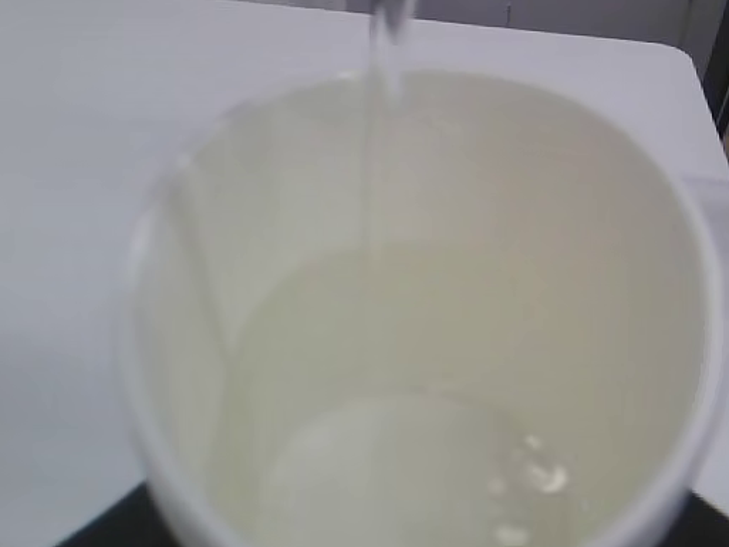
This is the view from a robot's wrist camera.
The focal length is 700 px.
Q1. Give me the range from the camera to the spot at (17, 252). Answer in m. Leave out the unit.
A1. 0.349

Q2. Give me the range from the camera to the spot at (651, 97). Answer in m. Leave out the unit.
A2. 0.485

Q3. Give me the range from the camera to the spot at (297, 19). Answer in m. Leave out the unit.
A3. 0.597

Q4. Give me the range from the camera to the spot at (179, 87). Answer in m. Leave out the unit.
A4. 0.494

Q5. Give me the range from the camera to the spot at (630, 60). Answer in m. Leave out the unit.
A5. 0.536

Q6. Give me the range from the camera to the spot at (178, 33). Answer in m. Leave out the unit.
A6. 0.569

